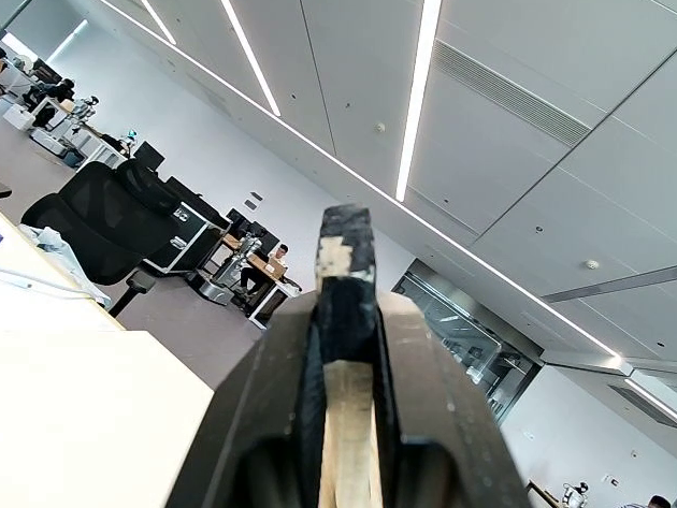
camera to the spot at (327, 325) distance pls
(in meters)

0.07

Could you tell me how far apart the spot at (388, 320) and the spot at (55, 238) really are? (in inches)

67

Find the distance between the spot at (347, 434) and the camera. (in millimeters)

82

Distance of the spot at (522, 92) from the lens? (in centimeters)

204

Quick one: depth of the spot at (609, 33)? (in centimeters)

150

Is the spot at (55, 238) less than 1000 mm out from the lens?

nope

